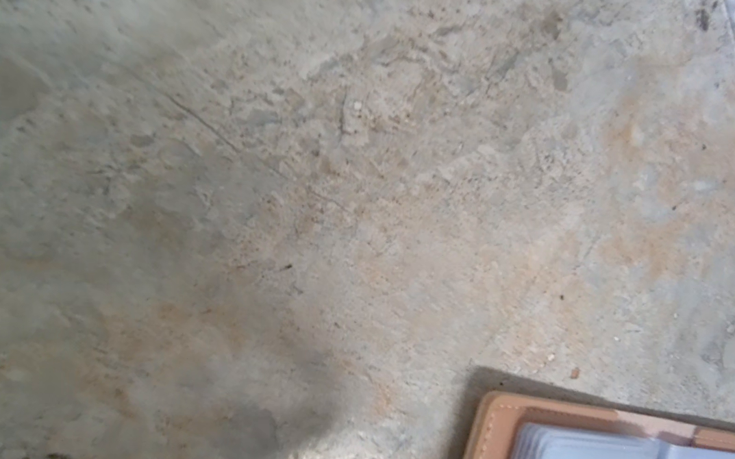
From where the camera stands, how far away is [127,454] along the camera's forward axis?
0.298ft

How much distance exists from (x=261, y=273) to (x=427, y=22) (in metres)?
0.069

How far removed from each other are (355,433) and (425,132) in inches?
2.89

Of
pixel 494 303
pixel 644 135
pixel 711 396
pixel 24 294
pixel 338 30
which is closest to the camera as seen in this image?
pixel 24 294

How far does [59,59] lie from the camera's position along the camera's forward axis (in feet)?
0.275

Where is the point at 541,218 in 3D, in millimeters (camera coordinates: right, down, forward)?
(49, -2, 138)

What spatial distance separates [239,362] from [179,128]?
1.93 inches

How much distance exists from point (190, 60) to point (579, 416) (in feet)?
0.482

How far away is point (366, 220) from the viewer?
0.113 meters

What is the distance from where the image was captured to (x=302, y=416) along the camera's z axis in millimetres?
108

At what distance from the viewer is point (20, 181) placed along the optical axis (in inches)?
3.21

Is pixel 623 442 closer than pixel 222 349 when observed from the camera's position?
No

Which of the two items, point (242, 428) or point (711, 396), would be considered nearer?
point (242, 428)

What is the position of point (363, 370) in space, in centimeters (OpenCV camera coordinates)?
(-0.2, 3.4, 11.5)

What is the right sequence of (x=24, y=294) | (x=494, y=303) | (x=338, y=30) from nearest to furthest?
1. (x=24, y=294)
2. (x=338, y=30)
3. (x=494, y=303)

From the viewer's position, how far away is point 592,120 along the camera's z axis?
0.470 feet

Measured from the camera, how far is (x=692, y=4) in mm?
158

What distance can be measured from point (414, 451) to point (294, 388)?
0.041 metres

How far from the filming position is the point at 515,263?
0.441ft

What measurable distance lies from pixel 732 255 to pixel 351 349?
150 mm

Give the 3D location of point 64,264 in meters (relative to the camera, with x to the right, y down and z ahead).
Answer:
(-0.060, 0.007, 0.085)

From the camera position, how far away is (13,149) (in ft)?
0.266

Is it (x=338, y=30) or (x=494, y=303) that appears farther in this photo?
(x=494, y=303)
